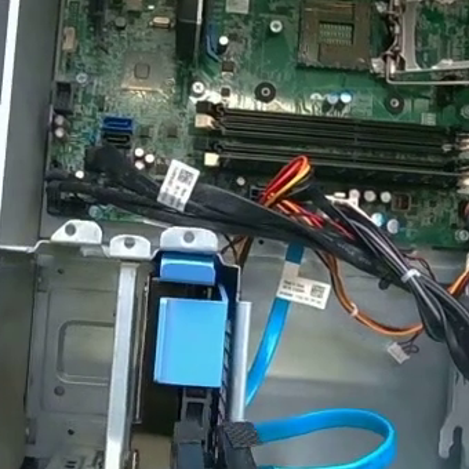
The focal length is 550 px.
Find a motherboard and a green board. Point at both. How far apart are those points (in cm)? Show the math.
Motherboard: at (236, 37), depth ≈ 31.9 cm
Green board: at (122, 69), depth ≈ 31.6 cm
Difference across the image ≈ 6.9 cm
Depth difference = 31.9 - 31.6 = 0.3 cm
Total distance = sqrt(difference across the image^2 + depth difference^2) = sqrt(6.9^2 + 0.3^2) = 6.9 cm
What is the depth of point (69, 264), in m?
0.325
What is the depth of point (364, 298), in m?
0.326
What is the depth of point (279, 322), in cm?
26.9
